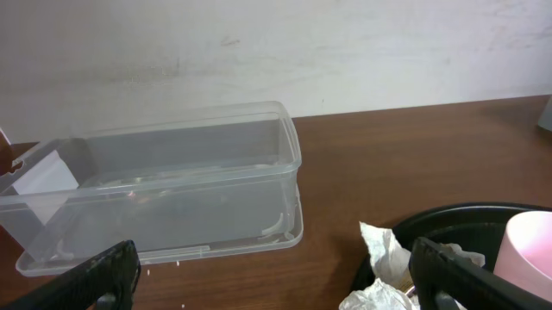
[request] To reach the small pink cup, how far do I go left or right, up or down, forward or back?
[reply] Right: 16.2 centimeters, down: 6.8 centimeters, forward: 6.2 centimeters
